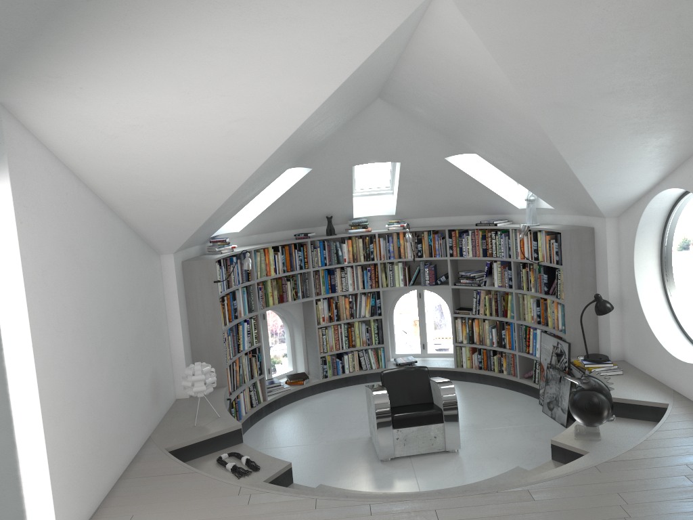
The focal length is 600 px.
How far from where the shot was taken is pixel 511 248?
721cm

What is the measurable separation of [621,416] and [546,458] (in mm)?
863

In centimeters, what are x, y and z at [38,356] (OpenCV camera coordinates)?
(-176, 65, 342)

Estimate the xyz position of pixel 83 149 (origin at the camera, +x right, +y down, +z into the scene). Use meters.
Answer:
(-1.67, -0.59, 3.80)

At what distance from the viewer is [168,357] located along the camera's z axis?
591cm

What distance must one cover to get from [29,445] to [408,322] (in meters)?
29.6

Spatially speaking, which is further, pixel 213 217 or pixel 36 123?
pixel 213 217

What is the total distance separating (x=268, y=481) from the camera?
182 inches

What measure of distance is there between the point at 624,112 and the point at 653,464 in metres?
2.35

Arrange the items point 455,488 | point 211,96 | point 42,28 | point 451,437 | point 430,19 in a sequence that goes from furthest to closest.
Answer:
point 451,437
point 455,488
point 211,96
point 430,19
point 42,28

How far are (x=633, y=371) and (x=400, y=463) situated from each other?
7.97 feet

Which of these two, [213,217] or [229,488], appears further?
[213,217]

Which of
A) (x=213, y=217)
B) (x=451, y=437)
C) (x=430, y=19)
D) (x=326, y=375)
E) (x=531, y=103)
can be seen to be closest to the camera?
(x=430, y=19)

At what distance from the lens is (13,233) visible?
3300 millimetres

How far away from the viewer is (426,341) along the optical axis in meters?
8.54

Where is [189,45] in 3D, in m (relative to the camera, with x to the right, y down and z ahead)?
(-0.76, -0.96, 2.92)

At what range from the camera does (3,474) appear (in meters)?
3.42

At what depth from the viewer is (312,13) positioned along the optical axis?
2781 mm

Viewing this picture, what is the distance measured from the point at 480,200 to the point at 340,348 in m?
2.68

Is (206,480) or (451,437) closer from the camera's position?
(206,480)

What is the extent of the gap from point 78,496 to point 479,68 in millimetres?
3600

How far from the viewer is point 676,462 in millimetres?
4012

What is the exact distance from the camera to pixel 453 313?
26.0 feet
